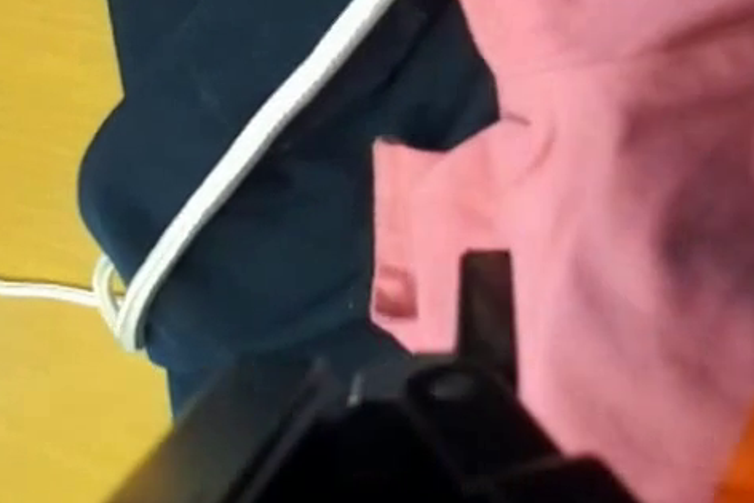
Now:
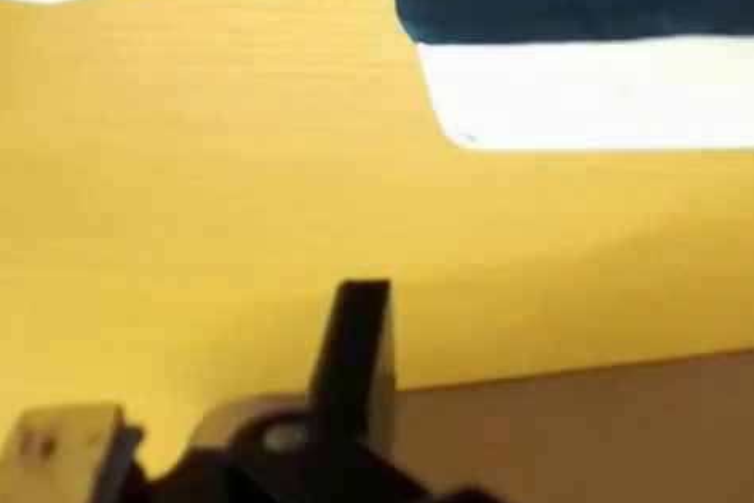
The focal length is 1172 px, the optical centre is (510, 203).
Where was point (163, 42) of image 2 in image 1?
[87, 358]
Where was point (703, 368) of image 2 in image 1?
out of view
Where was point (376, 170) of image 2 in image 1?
out of view
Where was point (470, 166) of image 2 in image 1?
out of view
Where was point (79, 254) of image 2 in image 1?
out of view
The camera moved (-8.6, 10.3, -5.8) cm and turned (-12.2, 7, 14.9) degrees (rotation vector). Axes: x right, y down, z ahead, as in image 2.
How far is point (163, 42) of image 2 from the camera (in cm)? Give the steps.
Match in image 1: (87, 358)
Lens distortion: small
Corrected for the turn = (87, 358) rotated by (12.2, -7, -14.9) degrees = (-49, 238)
Shift in x = -49 - 163 = -212 px
Pixels from centre = -49 - 510 = -559 px
Depth = (focal length * move right - pixels from centre * move ahead) / shift = (1172 * (-8.6) - (-559) * (-5.8)) / (-212) = (-10079.2 - 3242.2) / (-212) = -13321.4 / (-212) = 62.8 cm
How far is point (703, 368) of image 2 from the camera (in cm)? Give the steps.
Match in image 1: out of view, so can't triangulate
Depth by eye ≈ 65.8 cm
